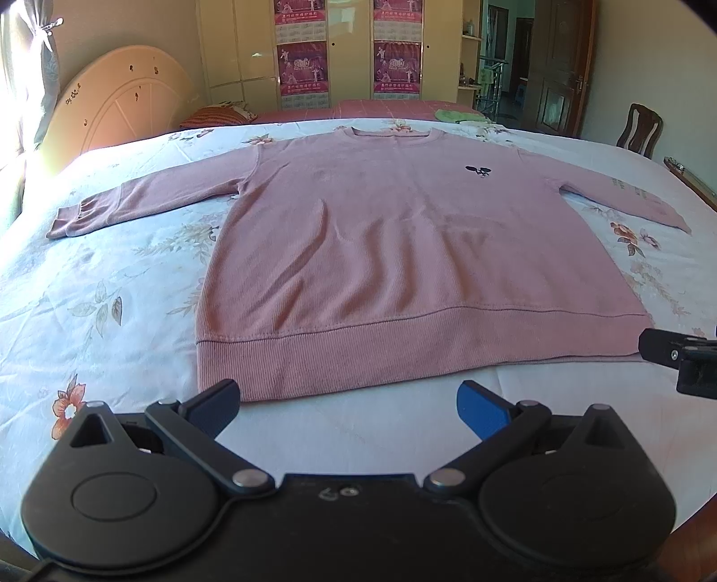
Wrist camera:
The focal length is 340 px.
> Is distance camera to the point at [454, 210] smaller than 0.6 meters?
Yes.
> Is the point at [187, 527] more than 0.027 meters from where the picture was taken?
Yes.
> Tell me the distance from the camera to the floral bedsheet at [111, 286]. Report lengths in meters. No need to be exact. Write "can't see it" for anything that's not in the picture.
About 0.31 meters.
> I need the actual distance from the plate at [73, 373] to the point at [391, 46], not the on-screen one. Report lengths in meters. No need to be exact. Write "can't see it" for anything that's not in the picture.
can't see it
> depth from camera for the pink long-sleeved sweater at [393, 250]
Report lengths in meters. No need to be exact. Write "can't see it" for anything that's not in the picture.
About 0.34 meters.
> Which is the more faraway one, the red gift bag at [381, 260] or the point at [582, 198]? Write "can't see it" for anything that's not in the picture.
can't see it
